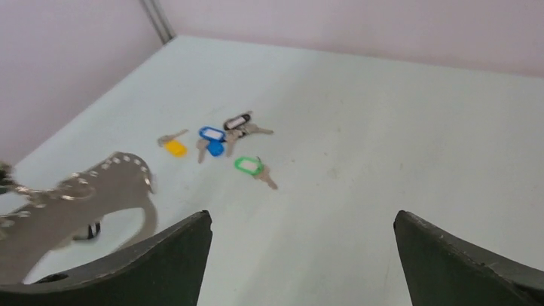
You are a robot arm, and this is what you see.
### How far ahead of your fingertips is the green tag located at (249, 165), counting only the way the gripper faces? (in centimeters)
23.3 centimeters

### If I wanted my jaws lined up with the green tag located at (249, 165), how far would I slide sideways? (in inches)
Left 3.1 inches

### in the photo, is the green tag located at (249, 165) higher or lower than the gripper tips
Higher

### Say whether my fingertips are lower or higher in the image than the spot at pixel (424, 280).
Higher

